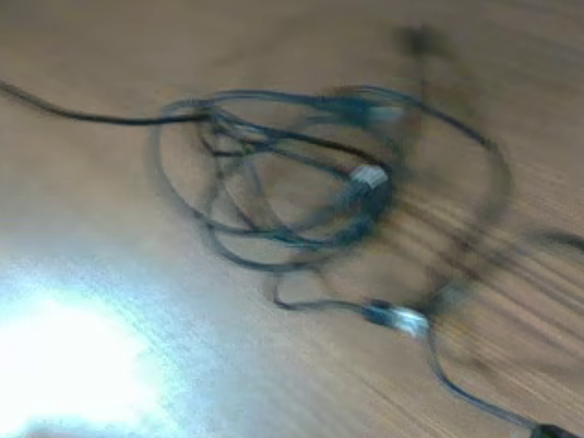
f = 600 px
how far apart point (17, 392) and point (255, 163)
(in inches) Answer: Best guess: 11.0 inches.
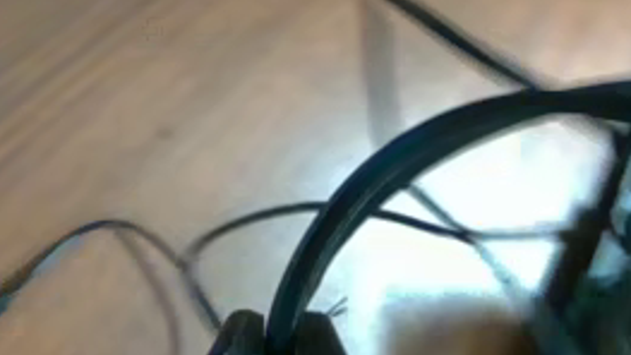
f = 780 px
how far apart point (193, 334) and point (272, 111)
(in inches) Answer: Best guess: 5.7 inches.
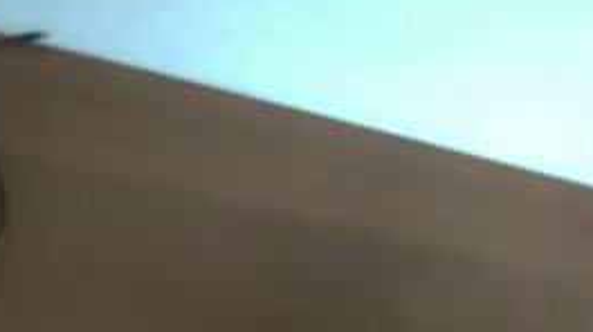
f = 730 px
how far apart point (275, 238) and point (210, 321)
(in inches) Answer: Best guess: 4.5 inches.
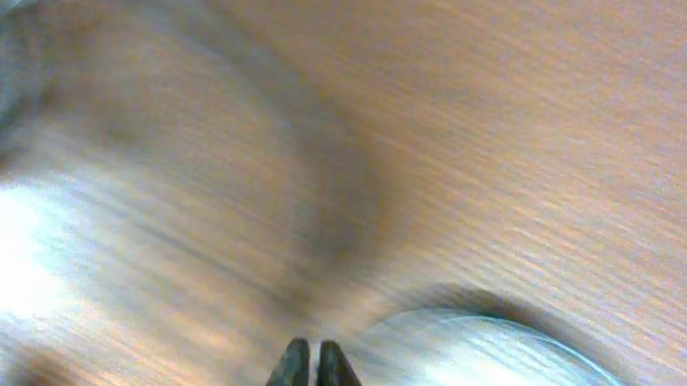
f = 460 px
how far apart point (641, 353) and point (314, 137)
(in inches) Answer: Best guess: 3.6 inches.
